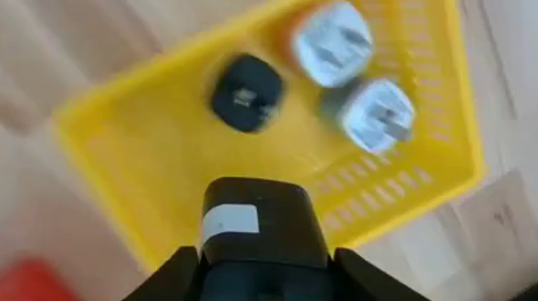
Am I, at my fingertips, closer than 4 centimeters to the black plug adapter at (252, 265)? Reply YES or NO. YES
